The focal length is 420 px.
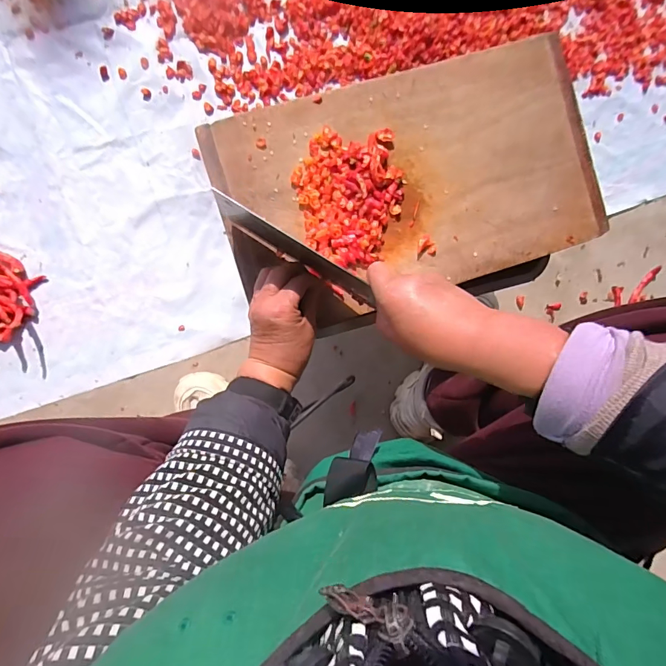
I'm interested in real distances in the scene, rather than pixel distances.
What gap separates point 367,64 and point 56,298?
0.643m

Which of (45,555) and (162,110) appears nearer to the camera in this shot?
(45,555)

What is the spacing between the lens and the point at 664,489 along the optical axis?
243 millimetres

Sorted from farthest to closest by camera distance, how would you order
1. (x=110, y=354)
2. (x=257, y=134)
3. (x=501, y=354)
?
1. (x=110, y=354)
2. (x=257, y=134)
3. (x=501, y=354)

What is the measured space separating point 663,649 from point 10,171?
2.896 ft

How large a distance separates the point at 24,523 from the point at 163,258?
0.470 metres

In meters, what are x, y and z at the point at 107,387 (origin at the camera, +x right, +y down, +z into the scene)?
(-0.368, 0.088, 0.686)

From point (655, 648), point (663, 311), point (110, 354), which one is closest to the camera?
point (655, 648)

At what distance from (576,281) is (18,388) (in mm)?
975

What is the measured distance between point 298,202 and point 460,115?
213 mm

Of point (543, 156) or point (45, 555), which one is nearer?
point (45, 555)

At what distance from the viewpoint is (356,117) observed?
466 mm

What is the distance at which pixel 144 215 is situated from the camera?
0.685m

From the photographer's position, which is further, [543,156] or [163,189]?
[163,189]

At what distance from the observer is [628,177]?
0.783 m

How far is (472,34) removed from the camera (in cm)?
74.1

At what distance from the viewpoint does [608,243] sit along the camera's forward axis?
0.783m

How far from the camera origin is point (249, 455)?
1.106 ft

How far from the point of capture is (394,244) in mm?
471

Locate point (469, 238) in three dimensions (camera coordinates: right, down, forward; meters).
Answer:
(0.157, -0.109, 0.483)

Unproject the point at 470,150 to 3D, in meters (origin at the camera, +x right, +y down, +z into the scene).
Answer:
(0.158, -0.210, 0.482)

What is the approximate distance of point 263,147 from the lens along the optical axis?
454 mm

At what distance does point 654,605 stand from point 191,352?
0.649 metres
